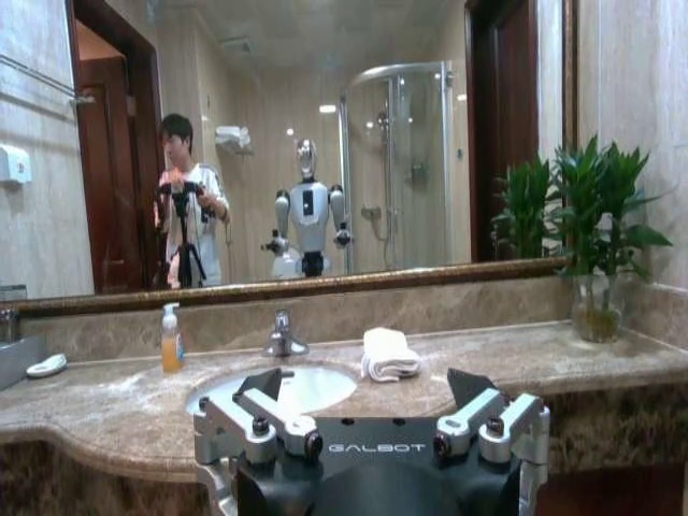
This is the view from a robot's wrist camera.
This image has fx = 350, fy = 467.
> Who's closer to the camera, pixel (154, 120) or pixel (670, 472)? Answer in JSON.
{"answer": "pixel (670, 472)"}
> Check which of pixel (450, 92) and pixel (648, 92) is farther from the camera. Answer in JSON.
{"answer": "pixel (450, 92)"}
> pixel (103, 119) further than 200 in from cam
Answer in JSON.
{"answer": false}
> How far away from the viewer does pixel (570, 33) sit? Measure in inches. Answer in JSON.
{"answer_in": 40.7}
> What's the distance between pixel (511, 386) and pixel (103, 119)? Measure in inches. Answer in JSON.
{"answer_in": 105.8}
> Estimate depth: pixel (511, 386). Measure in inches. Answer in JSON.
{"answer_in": 31.7}
